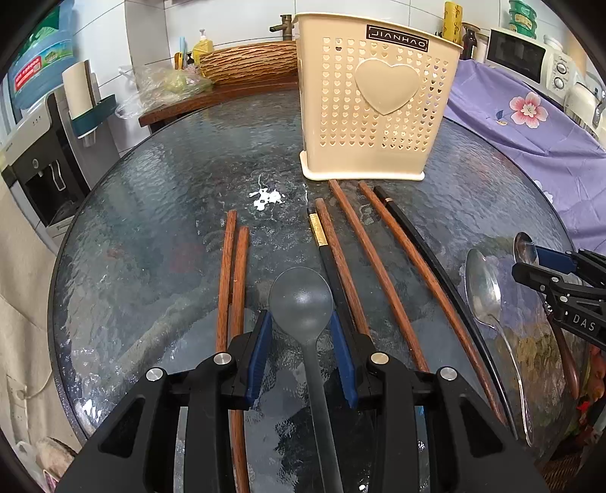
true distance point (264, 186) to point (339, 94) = 10.8 cm
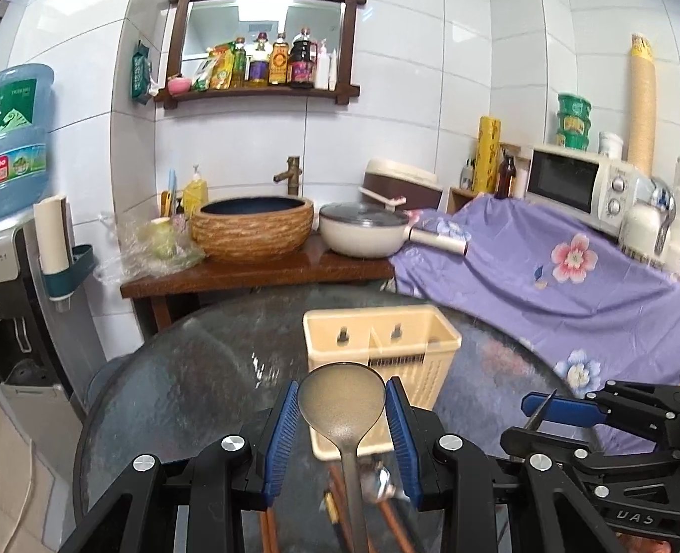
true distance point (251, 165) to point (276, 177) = 17.5 cm
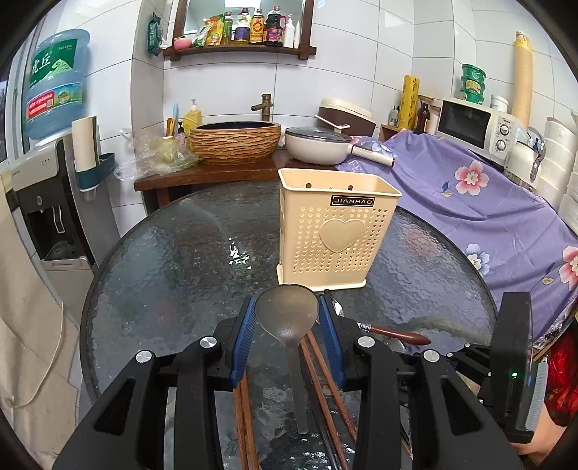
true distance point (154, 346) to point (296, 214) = 22.9 cm
